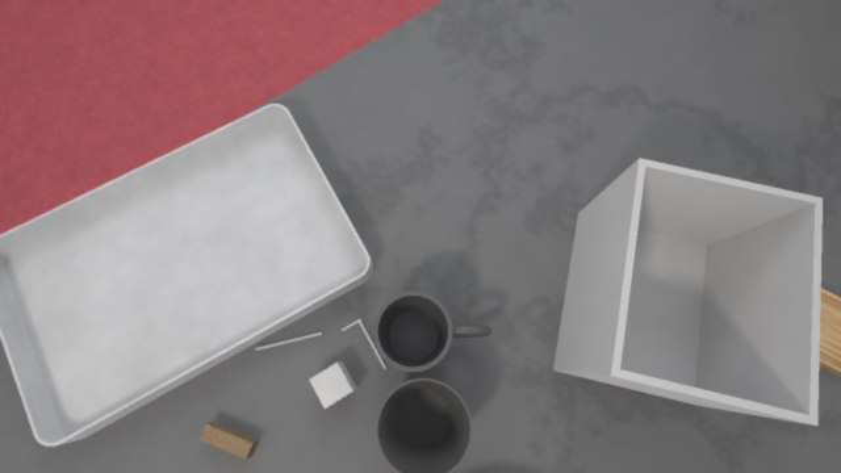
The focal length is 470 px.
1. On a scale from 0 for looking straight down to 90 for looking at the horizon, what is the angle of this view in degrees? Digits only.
15
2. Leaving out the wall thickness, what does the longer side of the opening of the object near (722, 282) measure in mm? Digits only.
172
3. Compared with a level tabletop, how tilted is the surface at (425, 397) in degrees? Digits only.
1
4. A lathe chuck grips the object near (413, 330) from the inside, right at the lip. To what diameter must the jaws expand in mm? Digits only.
66
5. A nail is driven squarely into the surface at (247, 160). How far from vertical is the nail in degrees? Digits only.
0
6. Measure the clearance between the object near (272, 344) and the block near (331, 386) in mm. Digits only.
35
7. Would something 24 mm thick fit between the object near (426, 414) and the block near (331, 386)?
Yes
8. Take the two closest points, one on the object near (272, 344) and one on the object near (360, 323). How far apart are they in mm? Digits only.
22
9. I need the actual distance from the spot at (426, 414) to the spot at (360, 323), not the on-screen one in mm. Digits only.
119
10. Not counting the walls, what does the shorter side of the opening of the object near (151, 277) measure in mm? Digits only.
229
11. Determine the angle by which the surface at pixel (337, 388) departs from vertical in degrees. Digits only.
90
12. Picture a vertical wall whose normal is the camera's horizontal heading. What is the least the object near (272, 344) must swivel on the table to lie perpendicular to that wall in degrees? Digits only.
75
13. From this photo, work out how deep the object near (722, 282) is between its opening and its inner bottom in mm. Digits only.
151
